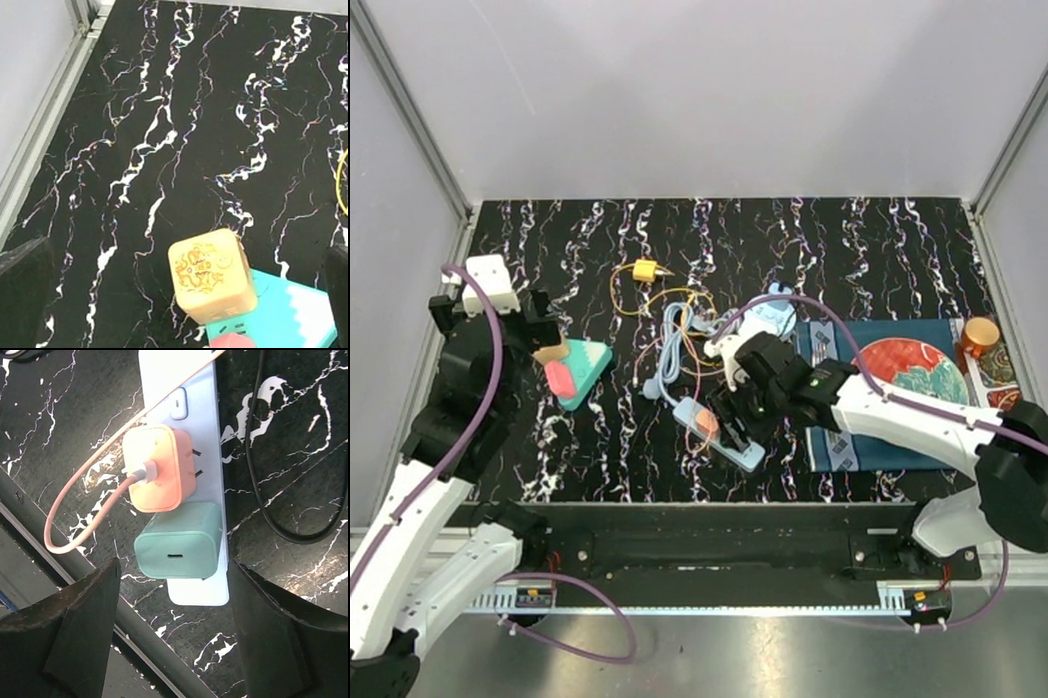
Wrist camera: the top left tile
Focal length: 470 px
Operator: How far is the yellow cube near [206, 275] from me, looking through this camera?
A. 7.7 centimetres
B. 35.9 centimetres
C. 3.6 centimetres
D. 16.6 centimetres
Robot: B
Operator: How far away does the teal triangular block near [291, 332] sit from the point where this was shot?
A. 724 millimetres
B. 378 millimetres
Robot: B
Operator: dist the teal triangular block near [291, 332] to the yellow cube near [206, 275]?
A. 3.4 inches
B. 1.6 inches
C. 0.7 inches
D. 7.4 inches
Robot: A
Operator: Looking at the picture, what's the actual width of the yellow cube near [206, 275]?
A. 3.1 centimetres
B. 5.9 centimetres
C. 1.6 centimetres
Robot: B
